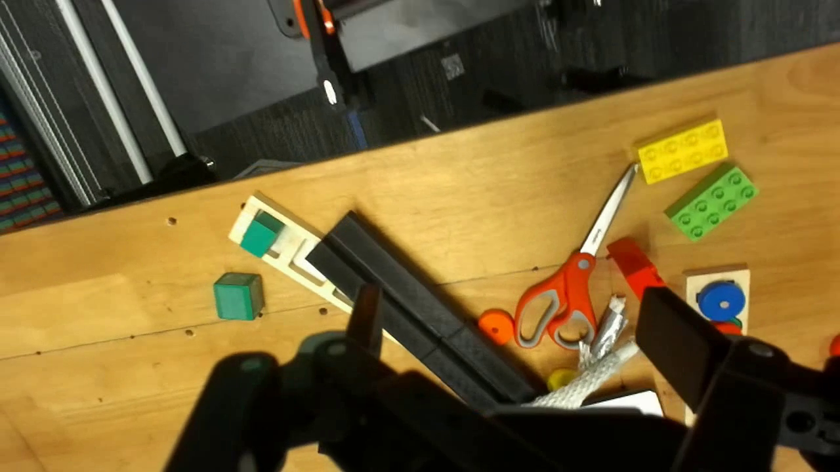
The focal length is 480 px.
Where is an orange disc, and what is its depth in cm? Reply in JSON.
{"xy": [497, 326], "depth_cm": 49.5}
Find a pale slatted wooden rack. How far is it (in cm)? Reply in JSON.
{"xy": [289, 263], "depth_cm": 49.5}
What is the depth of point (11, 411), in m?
0.638
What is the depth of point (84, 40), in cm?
138.1
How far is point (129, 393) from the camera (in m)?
0.601
